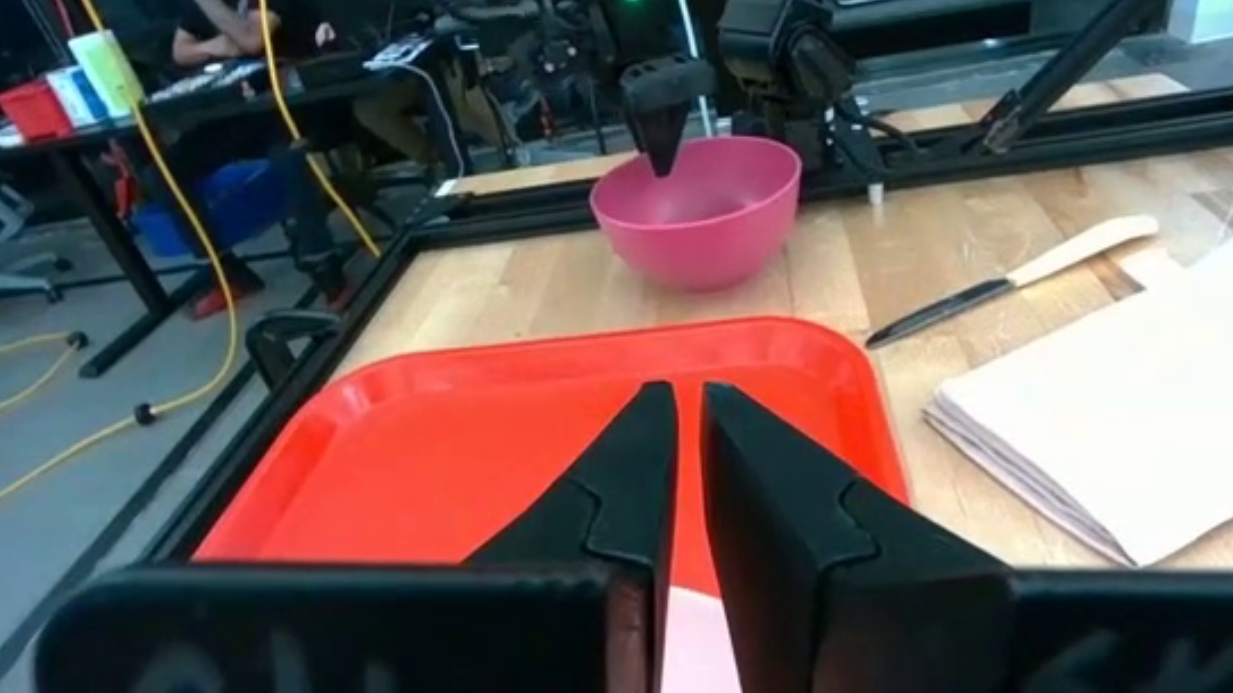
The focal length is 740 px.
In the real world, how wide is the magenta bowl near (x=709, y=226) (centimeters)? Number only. 14.3
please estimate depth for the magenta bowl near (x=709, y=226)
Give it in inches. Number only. 18.7
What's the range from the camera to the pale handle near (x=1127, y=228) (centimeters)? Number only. 48.7
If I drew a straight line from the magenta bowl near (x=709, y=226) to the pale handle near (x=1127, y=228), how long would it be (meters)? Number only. 0.282
